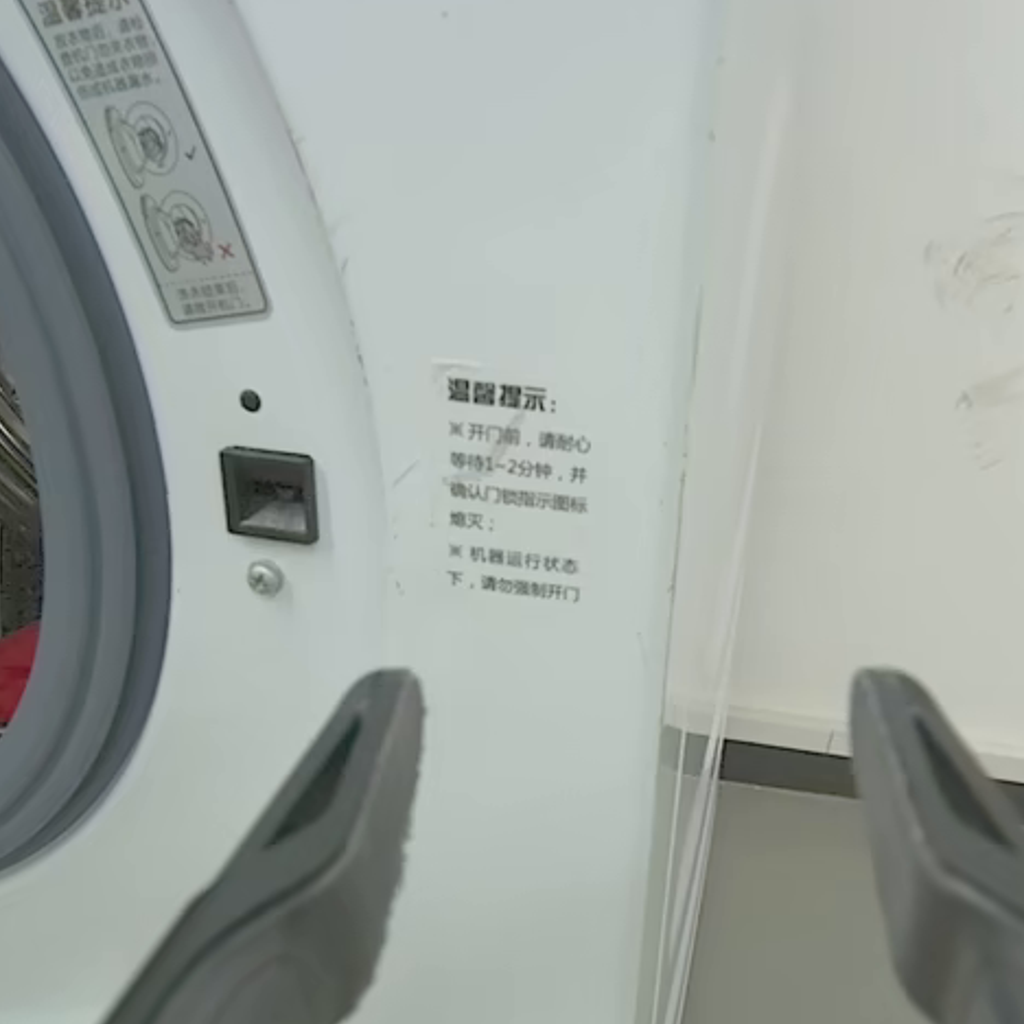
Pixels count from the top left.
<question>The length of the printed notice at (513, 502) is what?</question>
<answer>Approximately 47 mm</answer>
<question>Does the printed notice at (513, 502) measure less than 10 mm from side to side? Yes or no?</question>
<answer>No</answer>
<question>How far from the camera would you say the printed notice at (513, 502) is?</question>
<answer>Approximately 221 mm</answer>
